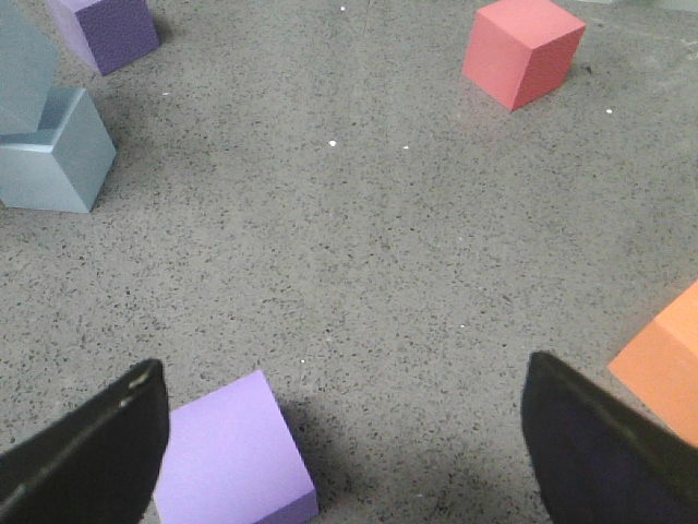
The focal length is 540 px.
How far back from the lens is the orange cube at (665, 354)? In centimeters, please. 27.8 cm
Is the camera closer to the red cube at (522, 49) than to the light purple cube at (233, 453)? no
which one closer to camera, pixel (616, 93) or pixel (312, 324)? pixel (312, 324)
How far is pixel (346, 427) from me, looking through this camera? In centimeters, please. 30.0 cm
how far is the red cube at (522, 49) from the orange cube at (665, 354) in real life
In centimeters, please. 24.5 cm
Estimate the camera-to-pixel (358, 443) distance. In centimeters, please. 29.5 cm
